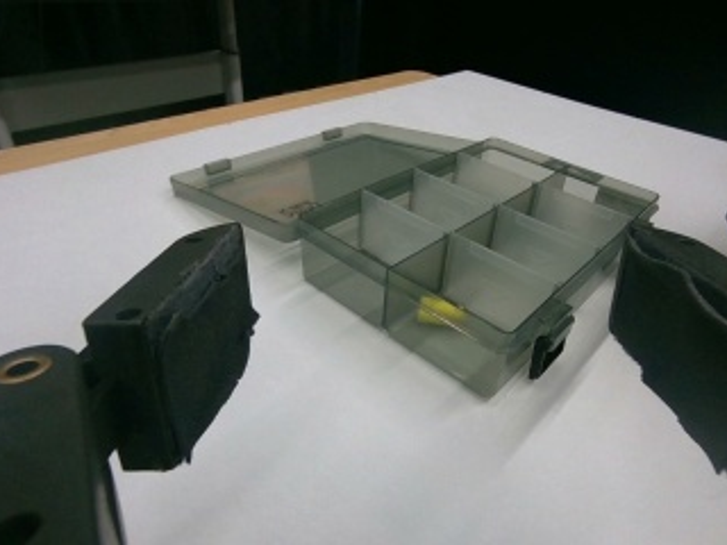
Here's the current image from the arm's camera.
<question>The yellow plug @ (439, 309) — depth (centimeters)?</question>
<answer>roughly 20.8 centimeters</answer>
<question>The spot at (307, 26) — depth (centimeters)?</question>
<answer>roughly 225.1 centimeters</answer>
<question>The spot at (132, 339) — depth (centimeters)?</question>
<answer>roughly 6.9 centimeters</answer>
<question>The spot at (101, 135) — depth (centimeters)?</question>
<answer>roughly 48.5 centimeters</answer>
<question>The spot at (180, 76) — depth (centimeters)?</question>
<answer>roughly 180.1 centimeters</answer>
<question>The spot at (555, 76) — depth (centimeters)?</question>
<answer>roughly 107.2 centimeters</answer>
